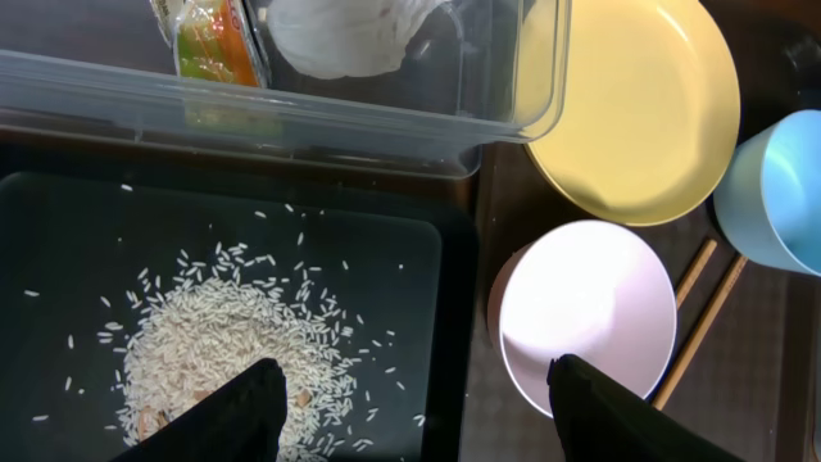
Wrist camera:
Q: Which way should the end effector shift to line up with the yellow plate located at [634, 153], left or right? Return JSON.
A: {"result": "right"}
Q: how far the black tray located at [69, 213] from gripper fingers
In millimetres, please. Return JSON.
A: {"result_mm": 229}
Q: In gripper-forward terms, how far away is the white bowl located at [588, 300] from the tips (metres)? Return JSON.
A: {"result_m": 0.168}
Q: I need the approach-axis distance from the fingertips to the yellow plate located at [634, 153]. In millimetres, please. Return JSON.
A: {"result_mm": 232}
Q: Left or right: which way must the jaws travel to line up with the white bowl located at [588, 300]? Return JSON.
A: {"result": "right"}
